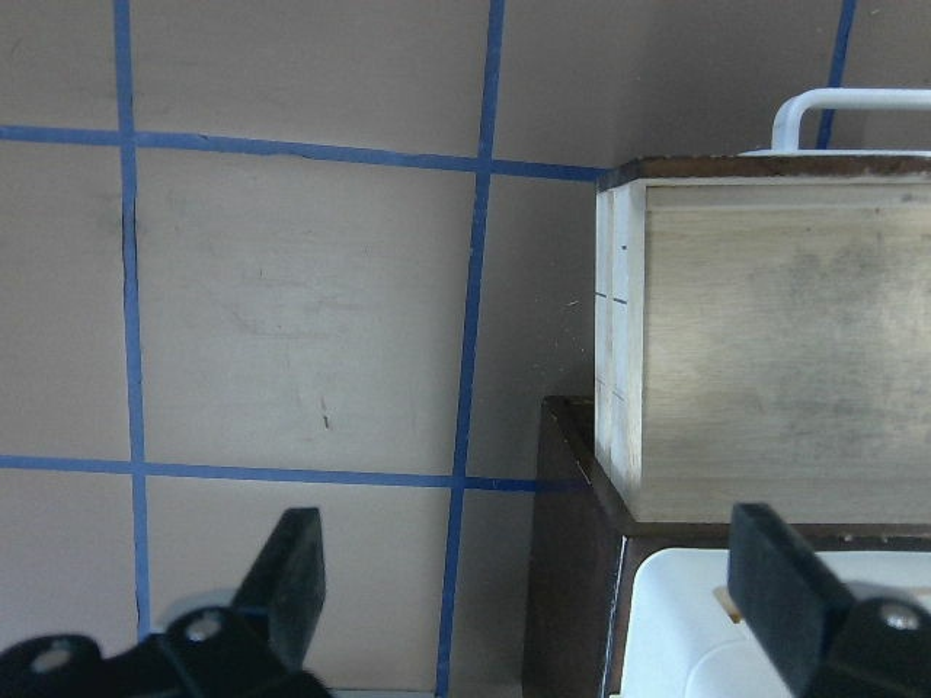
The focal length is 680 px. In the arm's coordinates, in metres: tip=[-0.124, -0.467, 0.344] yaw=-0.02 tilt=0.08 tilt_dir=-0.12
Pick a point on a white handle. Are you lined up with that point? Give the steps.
White handle: at (829, 98)
Where the gripper would land: (463, 299)
Offset right in the image ~ 0.176 m
Offset up in the image ~ 0.118 m
Image right, in the arm's axes = (cos(yaw), sin(yaw)) = (cos(-0.02), sin(-0.02)) = (1.000, -0.020)
Image up, in the arm's axes = (-sin(yaw), cos(yaw)) = (0.020, 1.000)
Move = offset right * image right + offset up * image up = 0.176 * (1.000, -0.020) + 0.118 * (0.020, 1.000) = (0.178, 0.114) m
New position = tip + move = (-0.124, -0.467) + (0.178, 0.114) = (0.054, -0.353) m
Distance to move = sqrt(0.178**2 + 0.114**2) = 0.211 m
Lined up (within 0.02 m)? 0.211 >= 0.02, so no
